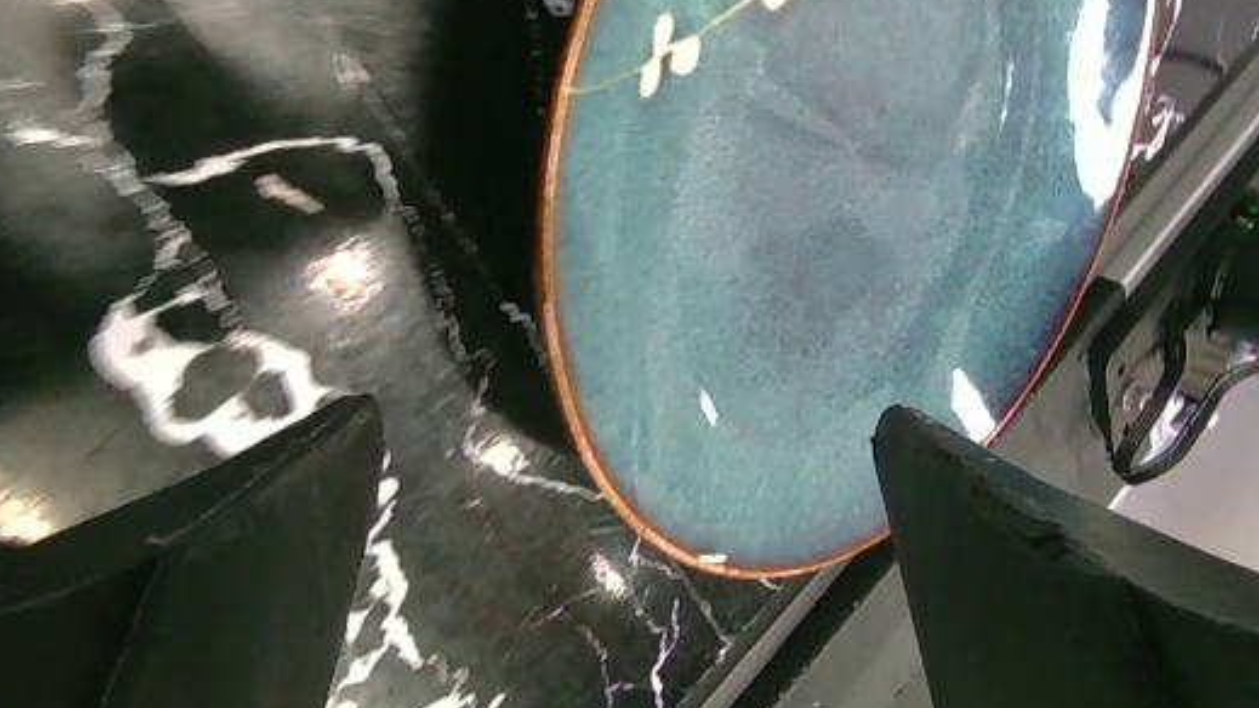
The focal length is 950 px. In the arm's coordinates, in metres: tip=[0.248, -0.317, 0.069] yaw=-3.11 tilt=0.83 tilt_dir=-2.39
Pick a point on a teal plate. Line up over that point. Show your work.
Teal plate: at (850, 98)
Where the gripper would land: (449, 316)
Error right in the picture ≈ 0.105 m
Error up in the picture ≈ 0.037 m
Picture right, in the arm's axes = (cos(yaw), sin(yaw)) = (cos(-3.11), sin(-3.11)) = (-1.000, -0.032)
Picture up, in the arm's axes = (-sin(yaw), cos(yaw)) = (0.032, -1.000)
Move = error right × picture right + error up × picture up = 0.105 × (-1.000, -0.032) + 0.037 × (0.032, -1.000) = (-0.104, -0.040) m
Goal = tip + move = (0.248, -0.317) + (-0.104, -0.040) = (0.144, -0.357) m
Distance to move = √((-0.104)² + (-0.040)²) = 0.111 m
Lined up before the move (within 0.02 m)? 0.111 ≥ 0.02, so no
